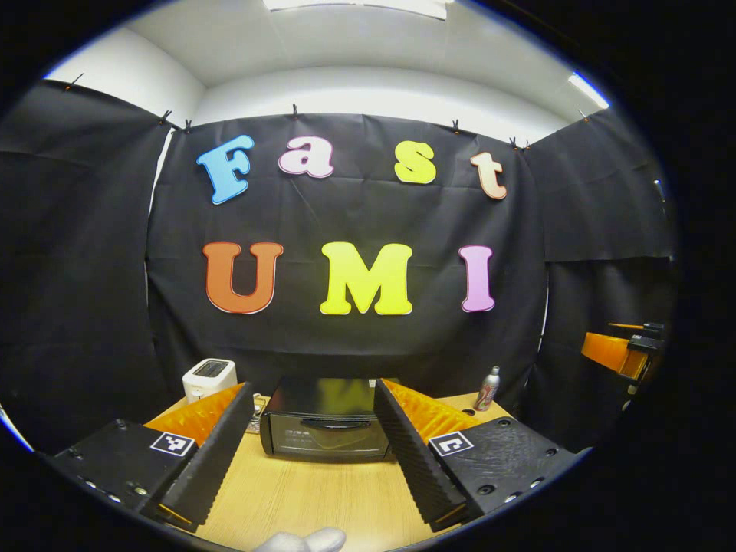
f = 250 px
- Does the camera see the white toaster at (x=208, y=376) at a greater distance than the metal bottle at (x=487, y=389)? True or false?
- false
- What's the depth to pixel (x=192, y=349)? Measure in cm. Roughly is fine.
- 71 cm
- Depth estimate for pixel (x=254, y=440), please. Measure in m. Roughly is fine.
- 0.44 m
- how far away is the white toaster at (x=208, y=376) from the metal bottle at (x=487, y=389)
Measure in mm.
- 830 mm
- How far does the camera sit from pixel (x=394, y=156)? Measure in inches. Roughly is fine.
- 36 in
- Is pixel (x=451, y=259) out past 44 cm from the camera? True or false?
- true
